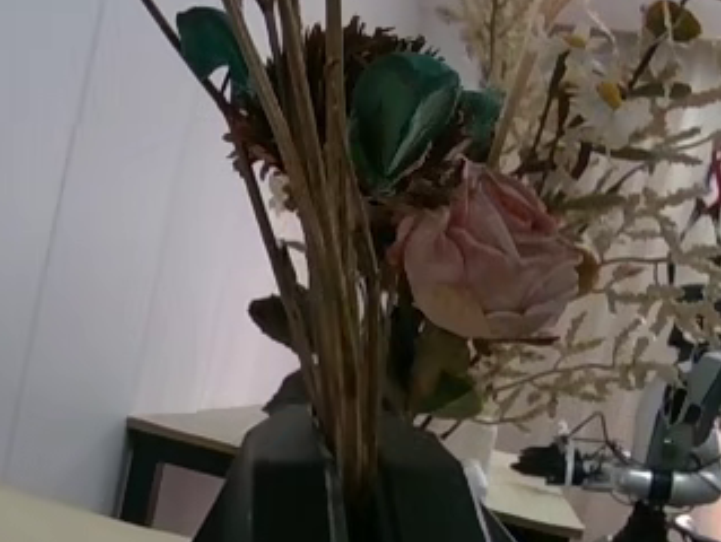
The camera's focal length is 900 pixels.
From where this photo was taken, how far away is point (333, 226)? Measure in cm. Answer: 9.5
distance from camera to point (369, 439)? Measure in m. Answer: 0.081
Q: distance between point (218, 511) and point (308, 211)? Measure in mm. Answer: 38
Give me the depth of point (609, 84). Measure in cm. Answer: 20.8
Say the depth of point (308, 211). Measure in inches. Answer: 3.8
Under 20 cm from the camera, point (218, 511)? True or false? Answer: true
